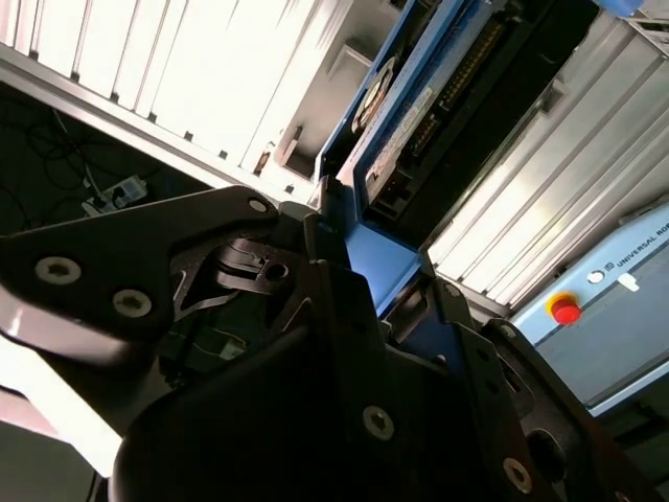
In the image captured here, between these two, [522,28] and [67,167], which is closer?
[522,28]

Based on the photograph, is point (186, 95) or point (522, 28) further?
point (186, 95)

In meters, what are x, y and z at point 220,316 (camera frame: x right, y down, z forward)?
(-0.436, 0.260, 1.593)

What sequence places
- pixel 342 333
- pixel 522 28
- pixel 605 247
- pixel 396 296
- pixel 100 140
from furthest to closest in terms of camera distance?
pixel 100 140 > pixel 605 247 > pixel 396 296 > pixel 522 28 > pixel 342 333

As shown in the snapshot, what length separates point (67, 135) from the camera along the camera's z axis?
1284mm

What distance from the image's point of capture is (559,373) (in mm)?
551

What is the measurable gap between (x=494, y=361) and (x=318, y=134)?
359mm

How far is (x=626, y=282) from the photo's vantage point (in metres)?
0.47

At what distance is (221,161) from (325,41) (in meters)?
0.16

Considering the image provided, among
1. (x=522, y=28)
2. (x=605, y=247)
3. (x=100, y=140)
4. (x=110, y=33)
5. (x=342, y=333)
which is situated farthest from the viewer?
(x=100, y=140)

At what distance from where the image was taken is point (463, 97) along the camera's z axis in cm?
11.5

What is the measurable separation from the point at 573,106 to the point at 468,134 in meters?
0.37

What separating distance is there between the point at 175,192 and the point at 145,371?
141.4 centimetres

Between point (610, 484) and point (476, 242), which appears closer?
point (610, 484)

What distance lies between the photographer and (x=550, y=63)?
0.11 metres

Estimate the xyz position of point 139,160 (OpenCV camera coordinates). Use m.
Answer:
(-0.623, -0.284, 1.322)

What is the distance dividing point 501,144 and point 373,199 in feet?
0.13

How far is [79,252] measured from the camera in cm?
7.2

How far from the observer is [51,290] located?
0.06m

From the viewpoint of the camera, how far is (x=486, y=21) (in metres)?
0.11

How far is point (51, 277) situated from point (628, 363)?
65.9 cm

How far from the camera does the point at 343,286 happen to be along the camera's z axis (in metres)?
0.09

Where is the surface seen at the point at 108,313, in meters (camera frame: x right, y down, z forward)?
(-0.036, 0.010, 0.065)
